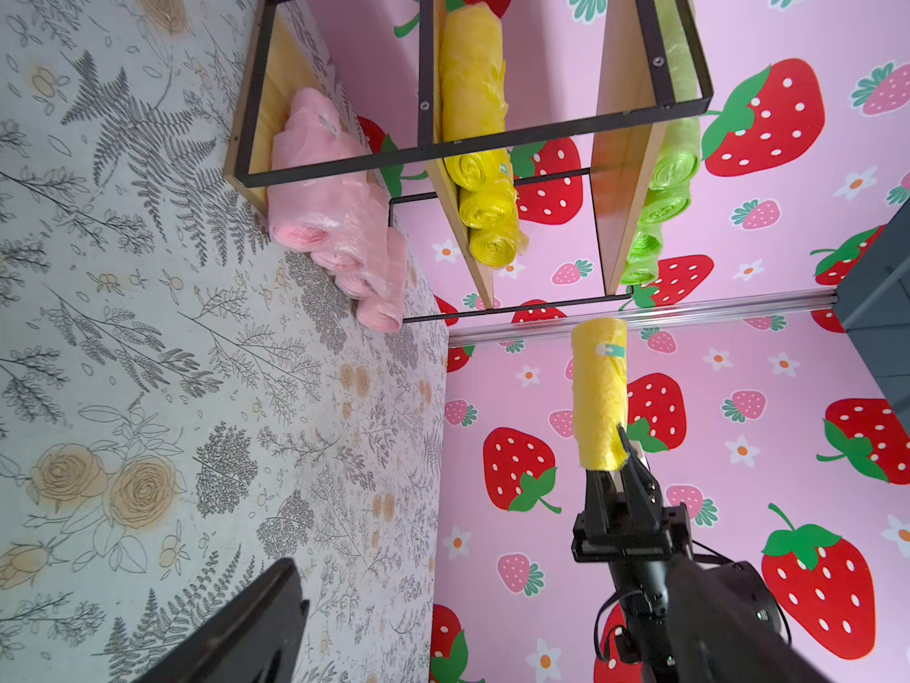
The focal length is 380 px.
Relative to the jaws, the side-to-side position of the pink trash-bag roll at pixel (381, 311) is 13.8 cm to the left.
The separation between the fingertips and the yellow roll at pixel (597, 335) measures 28.1 cm.
The along-axis distance from the fingertips to the pink trash-bag roll at pixel (381, 311) works out to 38.9 cm.
